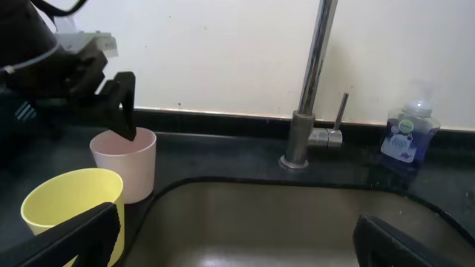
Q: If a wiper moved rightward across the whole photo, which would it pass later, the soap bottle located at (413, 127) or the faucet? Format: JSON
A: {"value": "the soap bottle"}
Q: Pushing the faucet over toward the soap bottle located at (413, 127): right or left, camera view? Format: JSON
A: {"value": "right"}
